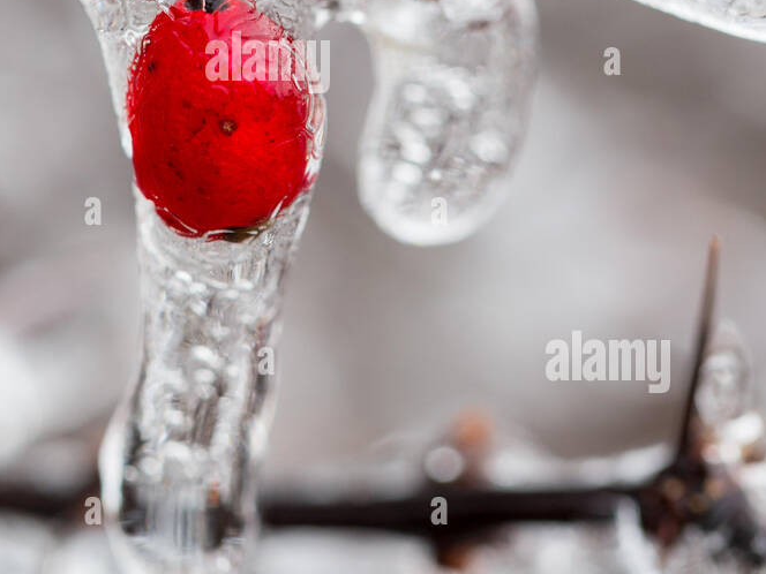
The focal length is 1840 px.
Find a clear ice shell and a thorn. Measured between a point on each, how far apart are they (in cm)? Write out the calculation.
Clear ice shell: at (188, 362), depth ≈ 7.6 cm
Thorn: at (701, 346), depth ≈ 8.6 cm
Difference in the image plane ≈ 2.3 cm
Depth difference = 8.6 - 7.6 = 1.0 cm
Total distance = √(difference in the image plane² + depth difference²) = √(2.3² + 1.0²) = 2.5 cm
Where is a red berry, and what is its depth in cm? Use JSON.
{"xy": [220, 116], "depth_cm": 6.8}
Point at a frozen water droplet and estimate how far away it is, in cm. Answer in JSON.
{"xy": [443, 112], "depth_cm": 8.1}
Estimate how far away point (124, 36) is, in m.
0.071
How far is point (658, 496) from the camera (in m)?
0.088
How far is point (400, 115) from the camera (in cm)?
8.2
